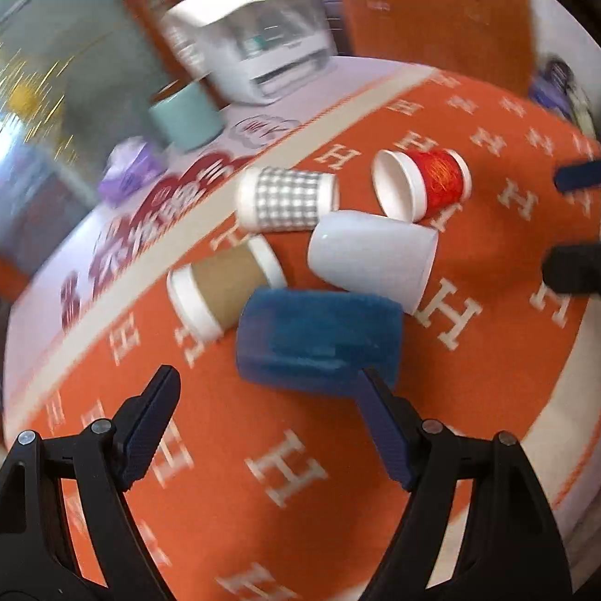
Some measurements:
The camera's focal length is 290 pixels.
Q1. How far is the grey checked paper cup at column 274, row 199 to the blue cup at column 308, row 341, in metres? Just the number.
A1. 0.137

Q2. Set the gripper width for the blue cup at column 308, row 341: how wide is it, in metres? Just the number.
A2. 0.067

Q3. Of the two, the blue cup at column 308, row 341 and the red cup at column 413, row 184, which one is farther back?
A3. red cup

Q4. Please tell me the depth of the white cup at column 364, row 253 as seen from the camera. Give it in metres. Just the number.
A4. 0.190

Q5. Range to the grey checked paper cup at column 274, row 199, in metres? Just the number.
A5. 0.245

